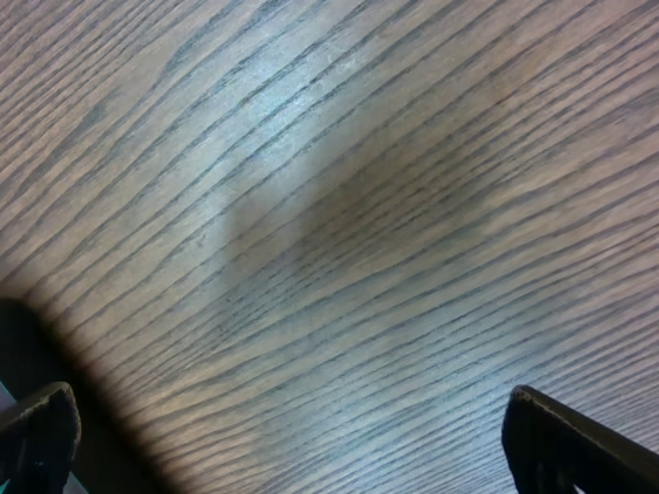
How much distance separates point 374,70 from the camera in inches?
6.88

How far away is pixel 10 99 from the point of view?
0.582 feet

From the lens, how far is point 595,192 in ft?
0.611

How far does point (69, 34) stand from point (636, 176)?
0.766ft

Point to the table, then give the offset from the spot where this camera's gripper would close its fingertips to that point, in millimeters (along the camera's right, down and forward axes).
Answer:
[332, 206], offset (10, -51, 94)

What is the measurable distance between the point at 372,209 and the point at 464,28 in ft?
0.249

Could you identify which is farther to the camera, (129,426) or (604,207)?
(129,426)

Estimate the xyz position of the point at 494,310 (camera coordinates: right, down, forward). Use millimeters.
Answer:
(71, 28, 199)

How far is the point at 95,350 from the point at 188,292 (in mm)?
58

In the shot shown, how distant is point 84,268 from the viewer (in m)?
0.196

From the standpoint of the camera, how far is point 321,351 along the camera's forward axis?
0.673 ft

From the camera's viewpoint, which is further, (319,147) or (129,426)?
(129,426)

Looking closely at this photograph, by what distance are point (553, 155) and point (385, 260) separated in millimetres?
77

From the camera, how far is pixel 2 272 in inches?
7.77

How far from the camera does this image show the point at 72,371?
0.683ft

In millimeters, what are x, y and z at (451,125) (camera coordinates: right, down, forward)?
(47, -48, 180)

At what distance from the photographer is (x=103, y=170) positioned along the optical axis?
185mm
